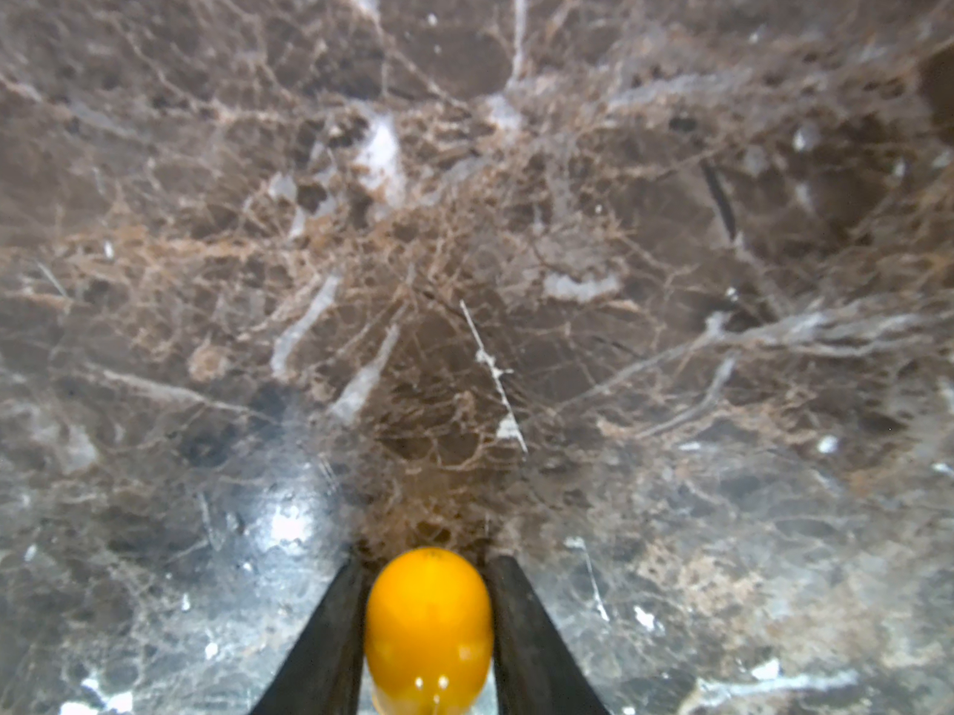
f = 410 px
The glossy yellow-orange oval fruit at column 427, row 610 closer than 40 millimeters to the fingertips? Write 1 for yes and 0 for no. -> 1
